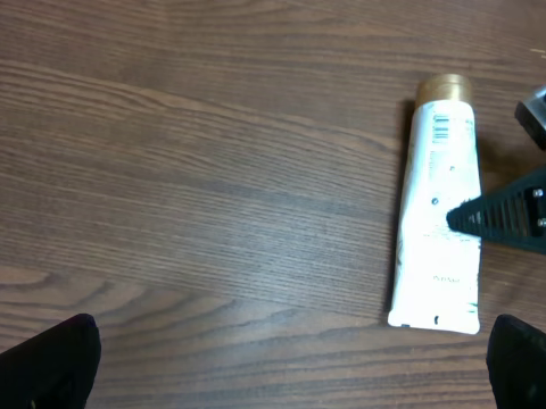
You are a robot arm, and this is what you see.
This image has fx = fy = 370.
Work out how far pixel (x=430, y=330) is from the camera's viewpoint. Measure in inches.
Depth: 11.6in.

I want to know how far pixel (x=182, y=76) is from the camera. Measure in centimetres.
That's 32.2cm.

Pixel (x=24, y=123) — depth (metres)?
Estimated at 0.294m.

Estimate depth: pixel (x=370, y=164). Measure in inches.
Looks like 12.8in.

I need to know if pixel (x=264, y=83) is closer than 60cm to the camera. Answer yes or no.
yes

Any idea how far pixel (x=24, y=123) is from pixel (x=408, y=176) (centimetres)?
31.3cm

